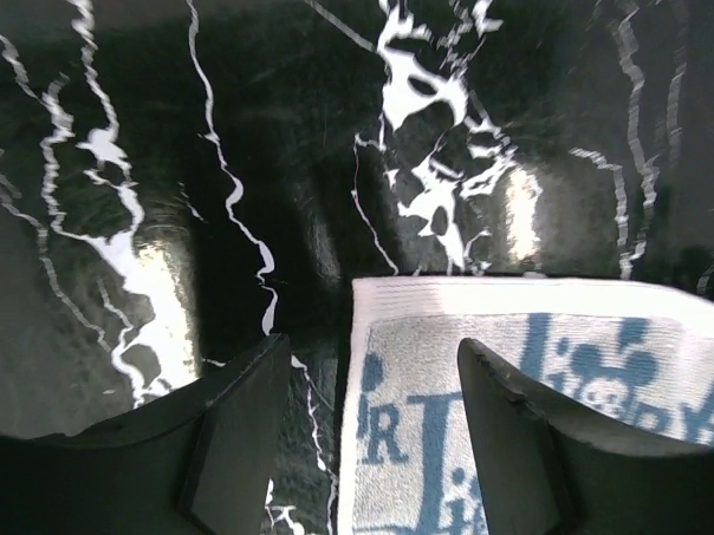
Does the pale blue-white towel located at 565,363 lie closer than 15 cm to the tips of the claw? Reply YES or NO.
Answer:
YES
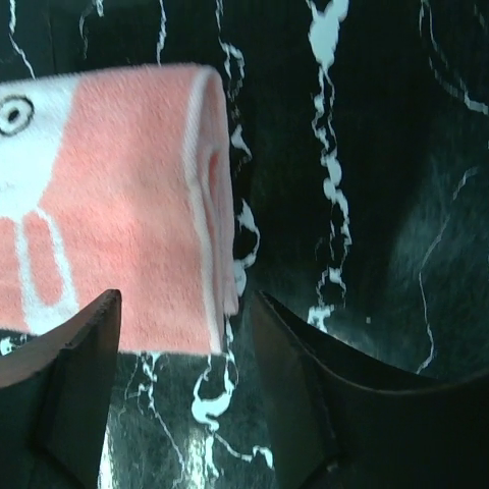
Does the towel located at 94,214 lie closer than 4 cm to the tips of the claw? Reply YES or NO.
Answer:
NO
